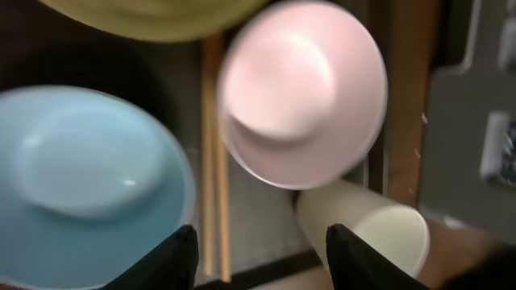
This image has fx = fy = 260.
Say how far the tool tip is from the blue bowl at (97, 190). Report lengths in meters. ~0.145 meters
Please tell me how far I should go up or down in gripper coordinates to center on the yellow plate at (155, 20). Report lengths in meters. up: 0.071 meters
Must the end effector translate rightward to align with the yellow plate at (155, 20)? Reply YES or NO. NO
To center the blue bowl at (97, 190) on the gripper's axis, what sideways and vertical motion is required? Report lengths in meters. left: 0.115 meters, then down: 0.038 meters
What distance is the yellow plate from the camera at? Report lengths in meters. ~0.159 meters
